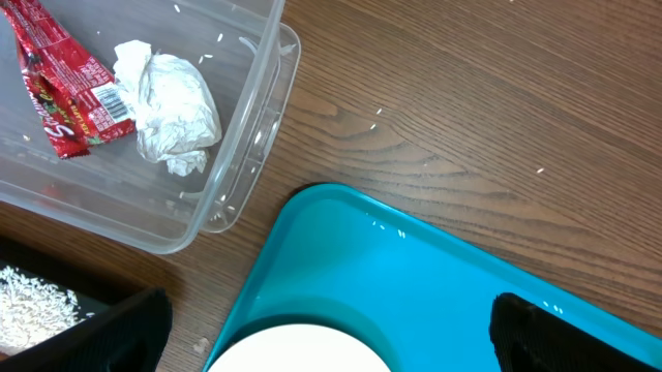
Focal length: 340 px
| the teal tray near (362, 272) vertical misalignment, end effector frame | Down 13.2 centimeters. |
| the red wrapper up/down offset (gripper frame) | Up 3.4 centimeters. |
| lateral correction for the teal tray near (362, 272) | Right. |
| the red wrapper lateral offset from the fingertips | Left 18.8 centimeters. |
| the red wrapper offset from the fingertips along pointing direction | 17.6 centimeters. |
